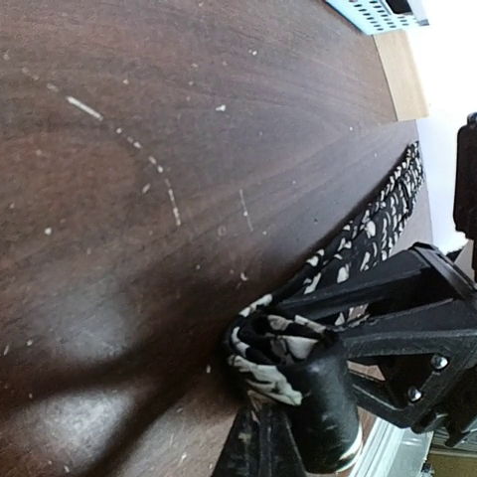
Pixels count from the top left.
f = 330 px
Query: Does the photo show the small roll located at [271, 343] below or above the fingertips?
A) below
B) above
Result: B) above
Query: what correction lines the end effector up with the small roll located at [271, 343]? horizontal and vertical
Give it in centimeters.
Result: Right by 0.4 cm, up by 1.6 cm.
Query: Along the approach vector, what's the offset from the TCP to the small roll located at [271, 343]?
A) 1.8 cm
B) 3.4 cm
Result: A) 1.8 cm
